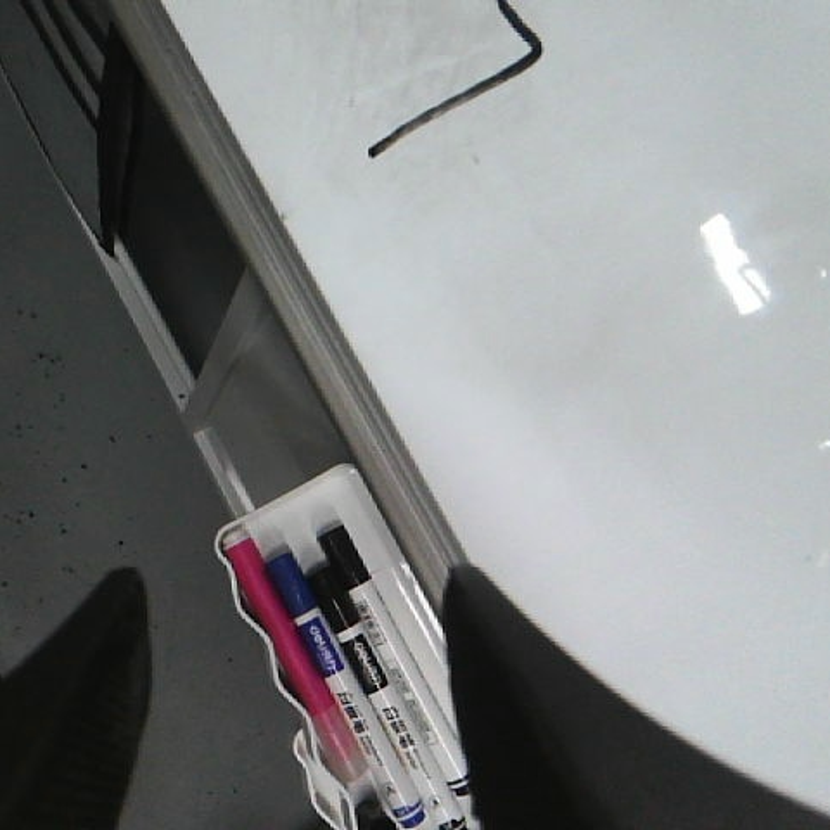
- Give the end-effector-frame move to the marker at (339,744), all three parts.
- Right by 1.7 cm, down by 23.3 cm and forward by 23.0 cm.
